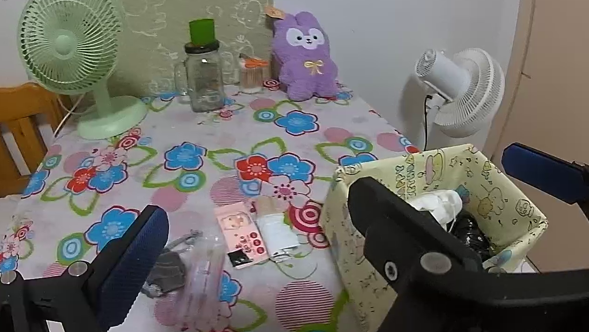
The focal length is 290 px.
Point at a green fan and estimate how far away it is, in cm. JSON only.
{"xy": [71, 21], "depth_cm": 34.4}
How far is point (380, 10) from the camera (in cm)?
74.8
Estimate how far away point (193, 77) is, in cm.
55.0
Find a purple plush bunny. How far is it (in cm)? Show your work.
Position in the image: (299, 42)
Endpoints: (279, 63), (329, 50)
Size in pixels = √((329 - 279)² + (63 - 50)²) = 52 px
Actual size ≈ 11.8 cm
Distance from the camera = focal length × actual size / size in pixels = 290 × 11.8 / 52 = 65.8 cm
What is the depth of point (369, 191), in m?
0.086
